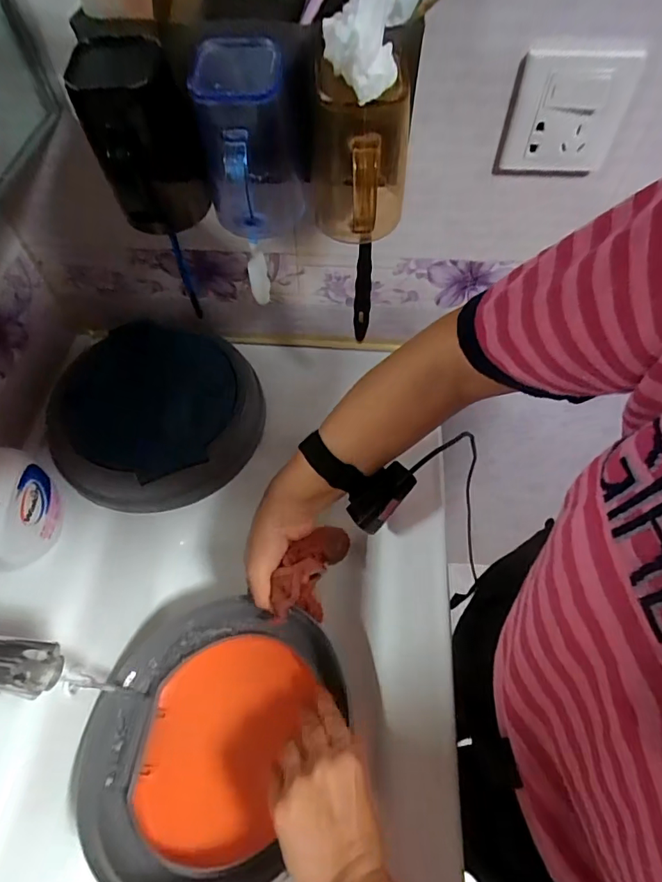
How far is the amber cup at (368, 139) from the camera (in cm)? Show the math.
Edges: (399, 64), (390, 232)
True span ≈ 11.5 cm
Apparent span = √((399 − 390)² + (232 − 64)²) = 168 px
Focal length ≈ 490 px
Depth = focal length × true span ÷ apparent span = 490 × 11.5 ÷ 168 = 33.5 cm
